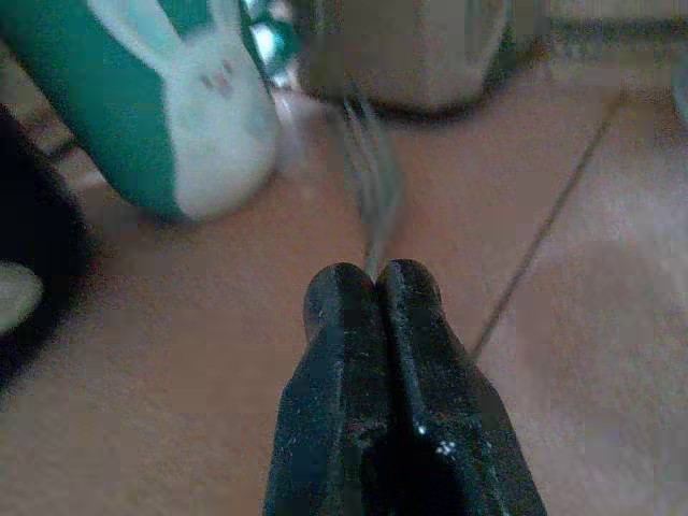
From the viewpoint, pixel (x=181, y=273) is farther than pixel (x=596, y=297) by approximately 4.5 centimetres.
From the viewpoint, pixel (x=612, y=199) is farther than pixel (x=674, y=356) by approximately 3.8 centimetres.
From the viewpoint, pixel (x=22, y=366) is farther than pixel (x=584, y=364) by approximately 3.9 centimetres.
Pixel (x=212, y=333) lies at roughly 14.6 centimetres from the camera.
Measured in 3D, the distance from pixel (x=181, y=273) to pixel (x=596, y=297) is 14.4 centimetres.
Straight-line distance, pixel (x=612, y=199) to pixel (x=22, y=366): 21.2 centimetres.
